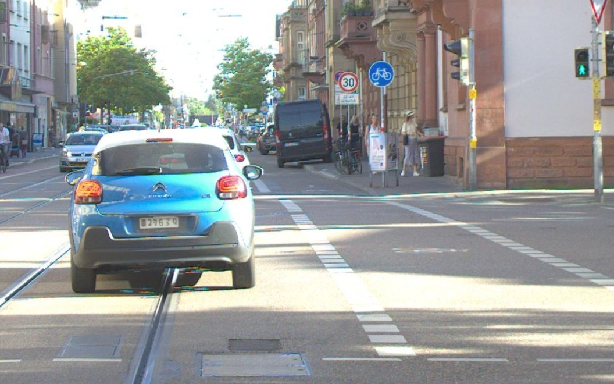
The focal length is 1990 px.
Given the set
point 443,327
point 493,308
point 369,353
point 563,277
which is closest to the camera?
point 369,353

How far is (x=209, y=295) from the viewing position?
58.6ft

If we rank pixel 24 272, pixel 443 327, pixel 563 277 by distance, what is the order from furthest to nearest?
pixel 24 272
pixel 563 277
pixel 443 327

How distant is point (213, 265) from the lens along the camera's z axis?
17408 millimetres

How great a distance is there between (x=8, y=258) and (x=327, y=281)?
18.2 ft

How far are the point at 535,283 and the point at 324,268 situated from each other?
2595 millimetres

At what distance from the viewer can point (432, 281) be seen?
61.6 ft

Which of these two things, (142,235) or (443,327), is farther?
(142,235)

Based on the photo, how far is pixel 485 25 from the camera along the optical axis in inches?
1779

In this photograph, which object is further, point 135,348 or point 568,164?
point 568,164

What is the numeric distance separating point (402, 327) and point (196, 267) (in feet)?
11.1

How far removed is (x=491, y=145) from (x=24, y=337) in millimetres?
29287

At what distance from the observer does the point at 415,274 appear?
775 inches

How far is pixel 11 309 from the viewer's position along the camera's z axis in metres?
16.8

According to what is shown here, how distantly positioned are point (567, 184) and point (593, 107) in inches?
69.7

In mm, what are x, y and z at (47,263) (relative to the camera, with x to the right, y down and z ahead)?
(-2905, 790, 22201)

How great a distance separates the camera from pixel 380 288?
715 inches

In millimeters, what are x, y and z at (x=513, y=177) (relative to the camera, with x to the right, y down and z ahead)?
(4490, -317, 43577)

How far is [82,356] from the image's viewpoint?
1326 cm

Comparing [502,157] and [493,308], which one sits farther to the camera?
[502,157]

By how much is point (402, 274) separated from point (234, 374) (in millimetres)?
7621

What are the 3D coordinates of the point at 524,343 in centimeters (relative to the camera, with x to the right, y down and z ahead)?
(152, 105, 1401)

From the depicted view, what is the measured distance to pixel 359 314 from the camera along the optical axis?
15.9 metres
